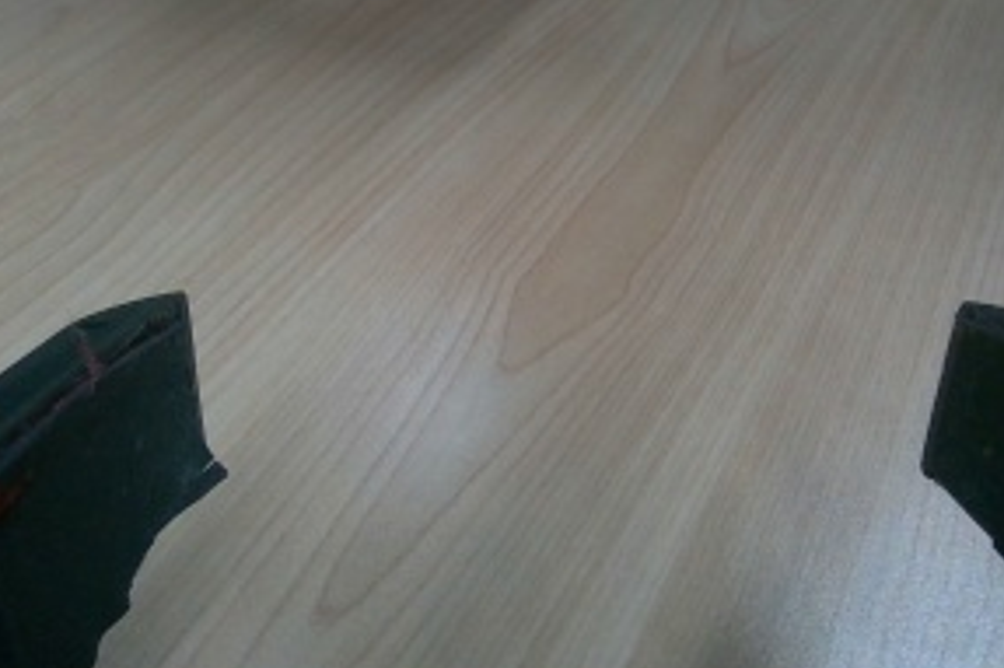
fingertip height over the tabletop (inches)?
Around 1.5 in.
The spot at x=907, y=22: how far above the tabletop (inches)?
Around 0.0 in.
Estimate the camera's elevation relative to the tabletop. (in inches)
Around 5.1 in.
